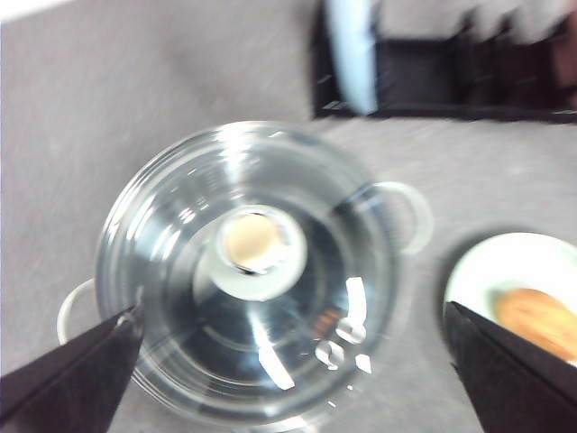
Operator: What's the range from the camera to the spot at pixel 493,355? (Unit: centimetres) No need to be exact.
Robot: 9cm
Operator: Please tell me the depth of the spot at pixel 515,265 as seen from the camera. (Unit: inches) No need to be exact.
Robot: 19in
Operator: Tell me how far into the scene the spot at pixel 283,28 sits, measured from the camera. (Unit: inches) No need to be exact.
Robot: 23in
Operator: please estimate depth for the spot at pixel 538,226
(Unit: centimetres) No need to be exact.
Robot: 51cm
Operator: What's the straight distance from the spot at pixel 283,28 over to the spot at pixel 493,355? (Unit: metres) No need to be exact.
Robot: 0.57m
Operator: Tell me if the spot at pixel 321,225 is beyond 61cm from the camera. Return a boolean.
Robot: false
